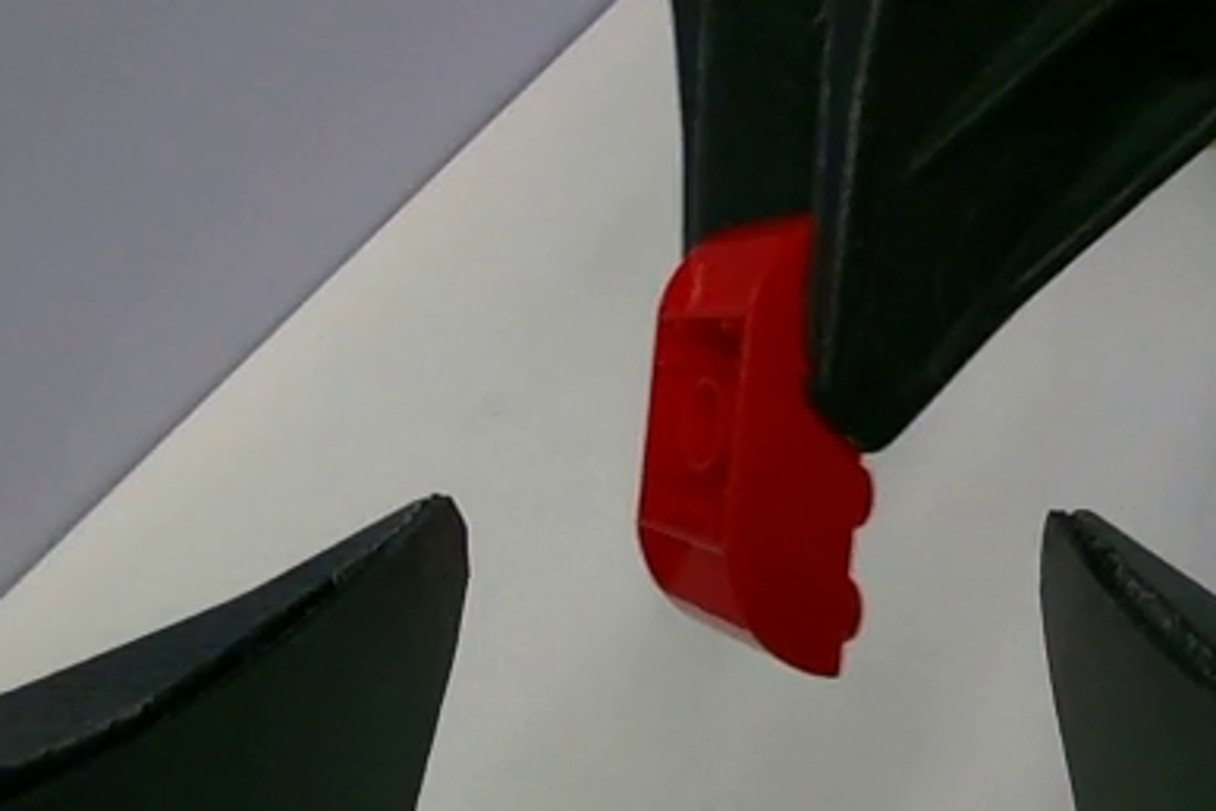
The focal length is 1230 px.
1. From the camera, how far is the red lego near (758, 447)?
15.7 centimeters.
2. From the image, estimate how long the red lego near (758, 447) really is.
5.4 centimeters.
